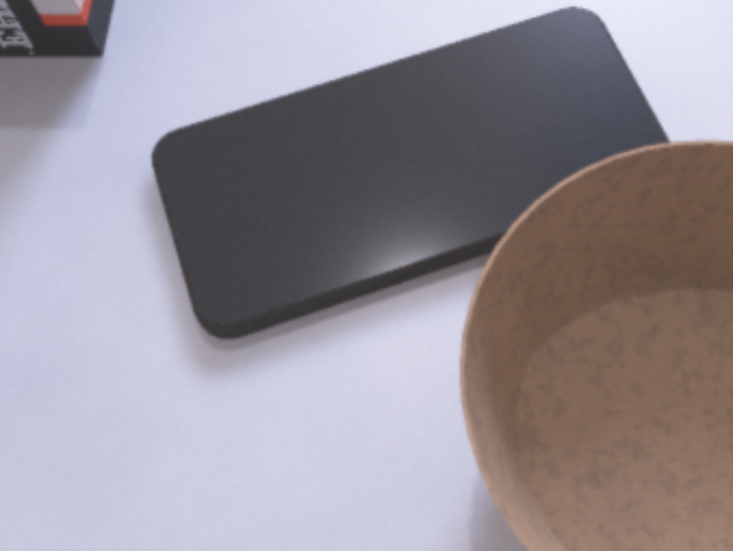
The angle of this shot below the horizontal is 64°.
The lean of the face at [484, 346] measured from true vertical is 17°.
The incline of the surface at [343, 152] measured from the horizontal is 0°.
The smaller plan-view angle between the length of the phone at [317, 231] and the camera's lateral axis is 18°.
